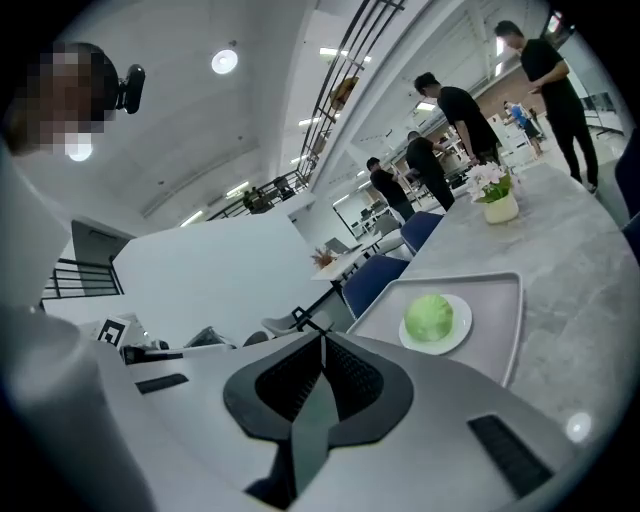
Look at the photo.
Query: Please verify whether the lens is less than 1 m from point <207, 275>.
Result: no
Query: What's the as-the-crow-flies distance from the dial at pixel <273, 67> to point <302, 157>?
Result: no dial visible
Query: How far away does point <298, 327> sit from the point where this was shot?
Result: 1.12 m
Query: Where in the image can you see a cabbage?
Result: <430, 317>
